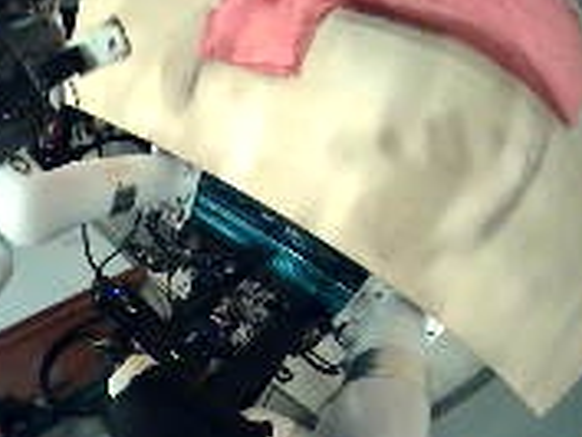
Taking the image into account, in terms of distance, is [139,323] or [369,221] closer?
[139,323]

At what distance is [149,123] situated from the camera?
0.379 m

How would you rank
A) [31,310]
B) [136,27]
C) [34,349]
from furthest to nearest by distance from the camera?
[31,310]
[34,349]
[136,27]

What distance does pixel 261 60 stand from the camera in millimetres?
277

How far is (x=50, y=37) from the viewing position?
99 mm

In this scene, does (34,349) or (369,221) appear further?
(34,349)

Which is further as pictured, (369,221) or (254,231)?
(254,231)

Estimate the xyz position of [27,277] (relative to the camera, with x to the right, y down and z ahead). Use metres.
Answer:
(-1.687, 0.370, 0.980)

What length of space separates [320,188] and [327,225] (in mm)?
45

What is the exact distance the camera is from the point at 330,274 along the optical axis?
1.281 ft

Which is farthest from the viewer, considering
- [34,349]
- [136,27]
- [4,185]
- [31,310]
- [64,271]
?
[64,271]

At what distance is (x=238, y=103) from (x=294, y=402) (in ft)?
5.734

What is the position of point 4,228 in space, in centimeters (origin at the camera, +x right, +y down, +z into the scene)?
(-31.5, 0.2, 15.5)

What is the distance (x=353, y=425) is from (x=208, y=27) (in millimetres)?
466

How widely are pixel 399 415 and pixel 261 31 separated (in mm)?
404

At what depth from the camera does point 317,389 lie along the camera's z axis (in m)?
1.339

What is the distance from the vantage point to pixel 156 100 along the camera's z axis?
362mm

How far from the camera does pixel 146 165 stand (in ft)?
1.137

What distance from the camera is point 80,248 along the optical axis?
56.71 inches

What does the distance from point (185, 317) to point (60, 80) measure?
0.256 meters

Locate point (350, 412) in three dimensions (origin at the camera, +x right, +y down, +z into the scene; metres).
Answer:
(0.063, 0.159, 0.180)

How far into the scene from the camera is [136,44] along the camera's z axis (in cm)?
34.1

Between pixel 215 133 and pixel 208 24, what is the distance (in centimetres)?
15.7
